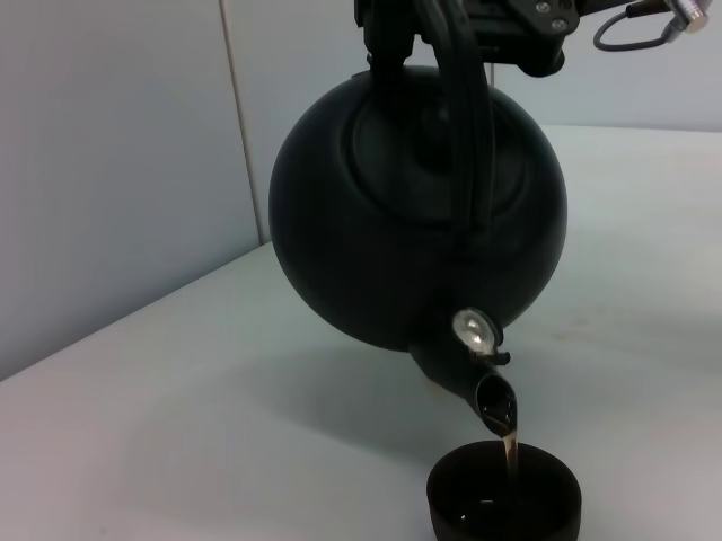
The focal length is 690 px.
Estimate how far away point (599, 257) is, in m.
0.457
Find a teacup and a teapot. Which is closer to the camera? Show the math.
Teacup: pixel (502, 503), depth ≈ 26.1 cm
Teapot: pixel (384, 238), depth ≈ 22.8 cm
Comparison: 22.8 < 26.1
Answer: teapot
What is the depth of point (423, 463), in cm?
29.1
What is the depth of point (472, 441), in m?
0.301
